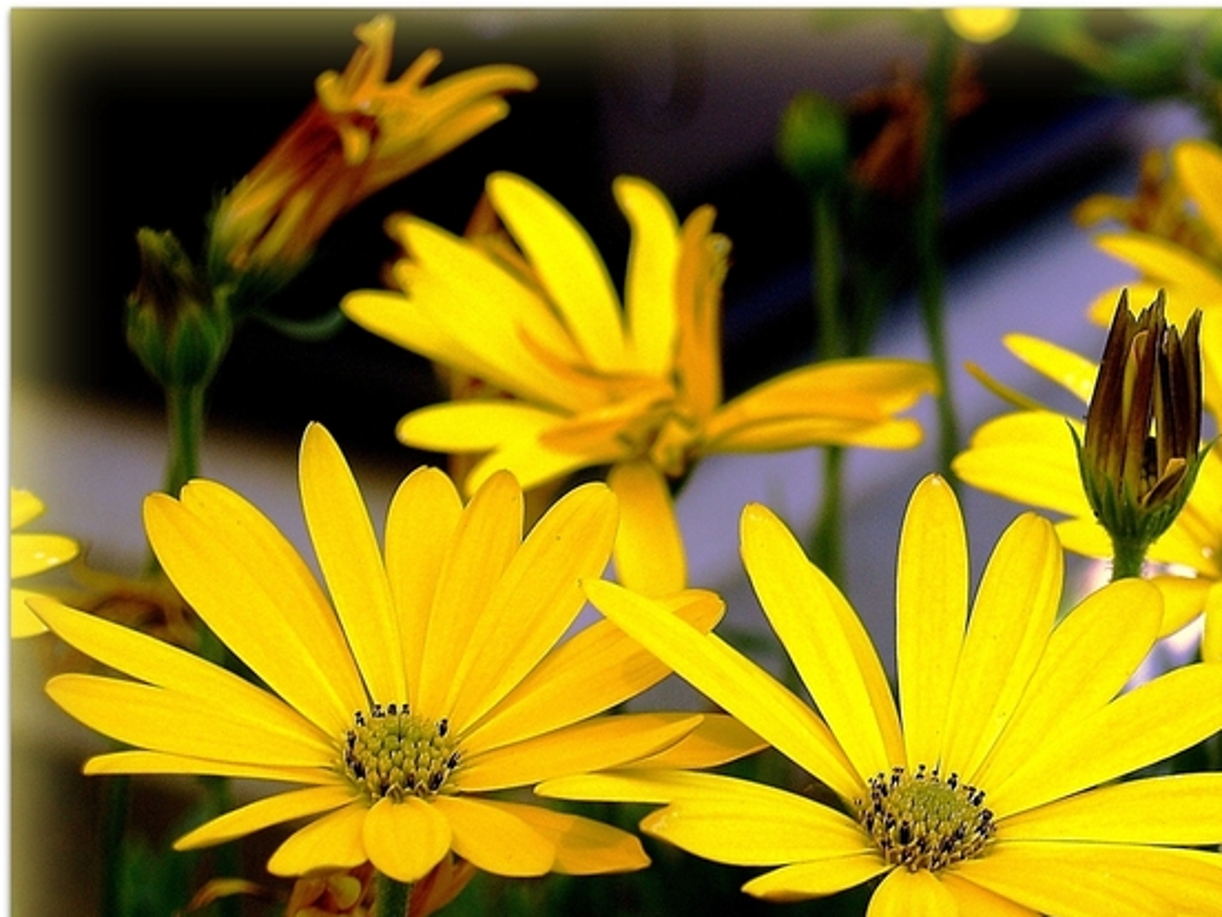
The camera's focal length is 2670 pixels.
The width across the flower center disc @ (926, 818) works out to 1.2 cm.
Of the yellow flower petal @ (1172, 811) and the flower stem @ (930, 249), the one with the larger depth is the flower stem.
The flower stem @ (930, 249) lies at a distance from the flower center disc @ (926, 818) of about 6.5 cm.
